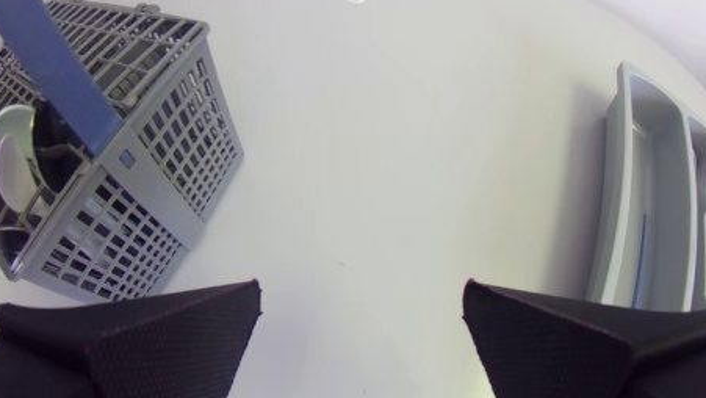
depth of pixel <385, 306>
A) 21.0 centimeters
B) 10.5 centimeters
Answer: A)
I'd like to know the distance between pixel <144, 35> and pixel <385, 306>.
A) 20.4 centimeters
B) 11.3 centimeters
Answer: A)
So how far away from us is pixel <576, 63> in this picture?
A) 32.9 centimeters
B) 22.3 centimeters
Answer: A)
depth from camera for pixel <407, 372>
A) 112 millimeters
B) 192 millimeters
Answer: B)
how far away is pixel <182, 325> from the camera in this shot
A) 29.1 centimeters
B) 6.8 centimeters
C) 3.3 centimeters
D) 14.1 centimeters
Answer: B)
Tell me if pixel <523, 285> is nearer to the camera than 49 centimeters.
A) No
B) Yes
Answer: B)
